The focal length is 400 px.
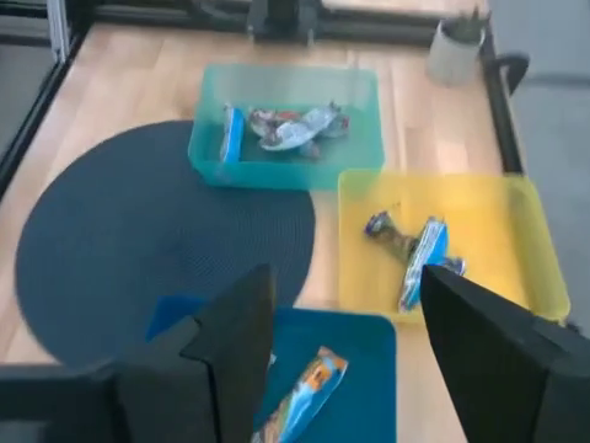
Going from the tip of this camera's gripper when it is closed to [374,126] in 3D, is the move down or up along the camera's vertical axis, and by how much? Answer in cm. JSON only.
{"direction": "up", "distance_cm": 15.4}

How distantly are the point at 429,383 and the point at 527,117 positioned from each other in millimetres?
1734

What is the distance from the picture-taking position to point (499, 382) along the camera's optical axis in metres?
0.069

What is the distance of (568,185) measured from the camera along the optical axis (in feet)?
5.204

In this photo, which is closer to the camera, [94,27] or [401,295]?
[401,295]

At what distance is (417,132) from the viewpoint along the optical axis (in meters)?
0.619

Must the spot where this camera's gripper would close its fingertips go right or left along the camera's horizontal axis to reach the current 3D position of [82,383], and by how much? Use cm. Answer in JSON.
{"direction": "left", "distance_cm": 3.3}

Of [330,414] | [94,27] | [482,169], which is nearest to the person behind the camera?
[330,414]

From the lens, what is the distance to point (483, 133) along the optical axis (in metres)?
0.619

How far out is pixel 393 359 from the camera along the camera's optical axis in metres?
0.395

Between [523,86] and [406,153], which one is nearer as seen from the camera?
[406,153]

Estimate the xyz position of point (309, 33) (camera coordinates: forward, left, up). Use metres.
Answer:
(0.698, -0.026, 0.333)

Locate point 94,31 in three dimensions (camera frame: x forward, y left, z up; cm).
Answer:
(72.9, 36.6, 34.7)

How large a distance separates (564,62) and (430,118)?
1.859 meters

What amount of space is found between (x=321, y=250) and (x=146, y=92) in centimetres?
39.6

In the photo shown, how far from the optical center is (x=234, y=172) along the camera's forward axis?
1.739 ft

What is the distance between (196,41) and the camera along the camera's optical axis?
2.355ft

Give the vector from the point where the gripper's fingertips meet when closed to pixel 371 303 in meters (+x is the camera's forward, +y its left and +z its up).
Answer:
(0.380, -0.081, -0.084)

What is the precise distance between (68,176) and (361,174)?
1.363 ft

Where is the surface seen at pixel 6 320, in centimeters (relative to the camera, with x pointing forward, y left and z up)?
(47.9, 34.0, -11.7)

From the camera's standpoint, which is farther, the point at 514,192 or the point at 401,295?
the point at 514,192

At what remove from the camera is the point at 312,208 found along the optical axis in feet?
1.807

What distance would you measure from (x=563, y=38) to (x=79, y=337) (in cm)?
254.7

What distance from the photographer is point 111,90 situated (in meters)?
0.659

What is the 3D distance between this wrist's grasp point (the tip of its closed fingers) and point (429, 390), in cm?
39.8

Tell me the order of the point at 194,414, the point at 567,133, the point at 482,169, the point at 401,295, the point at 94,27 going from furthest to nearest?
the point at 567,133, the point at 94,27, the point at 482,169, the point at 401,295, the point at 194,414

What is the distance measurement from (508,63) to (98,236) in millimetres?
699
